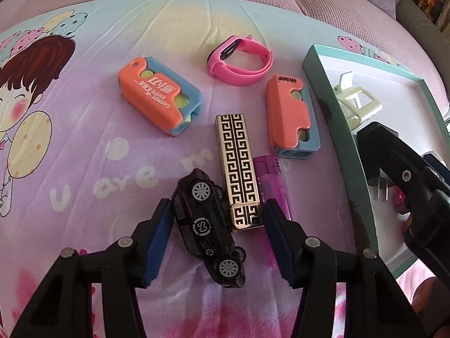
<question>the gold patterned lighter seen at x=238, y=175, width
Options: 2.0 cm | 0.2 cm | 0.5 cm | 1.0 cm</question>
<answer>2.0 cm</answer>
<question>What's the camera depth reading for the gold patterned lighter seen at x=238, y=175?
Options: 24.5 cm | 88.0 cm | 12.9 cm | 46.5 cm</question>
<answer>12.9 cm</answer>
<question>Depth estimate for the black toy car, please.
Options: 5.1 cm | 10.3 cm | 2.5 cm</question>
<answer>10.3 cm</answer>
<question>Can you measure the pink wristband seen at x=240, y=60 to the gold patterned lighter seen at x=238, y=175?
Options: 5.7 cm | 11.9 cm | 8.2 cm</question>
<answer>11.9 cm</answer>
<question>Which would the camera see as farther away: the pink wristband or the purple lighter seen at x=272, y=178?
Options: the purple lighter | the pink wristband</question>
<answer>the pink wristband</answer>
